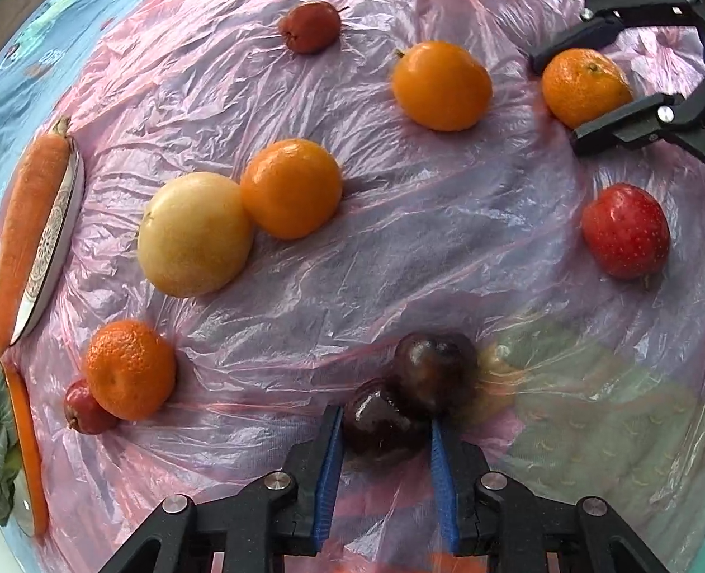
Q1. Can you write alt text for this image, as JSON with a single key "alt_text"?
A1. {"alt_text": "Black grippers among orange, yellow, red and dark fruits on a crinkled pink plastic covering, with a carrot at the left edge"}

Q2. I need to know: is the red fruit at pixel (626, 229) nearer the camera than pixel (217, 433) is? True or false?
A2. true

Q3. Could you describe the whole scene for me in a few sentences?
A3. Assorted round fruits in orange, pale yellow, red and very dark brown are scattered over a crinkled, see-through pinkish plastic sheet. A black gripper with blue-lined fingers reaches in from the bottom around the dark fruits, while another black gripper at the upper right closes around an orange fruit. A carrot lies along the left edge, beside something with a patterned light surface.

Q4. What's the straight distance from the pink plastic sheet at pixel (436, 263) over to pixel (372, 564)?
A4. ~11 centimeters

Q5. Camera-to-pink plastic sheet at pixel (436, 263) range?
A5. Looks like 12 centimeters.

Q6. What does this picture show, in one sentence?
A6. Two black robotic grippers reach for fruits spread out on a wrinkled, translucent pink plastic sheet.

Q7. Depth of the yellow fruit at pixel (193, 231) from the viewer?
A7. About 12 centimeters from the camera.

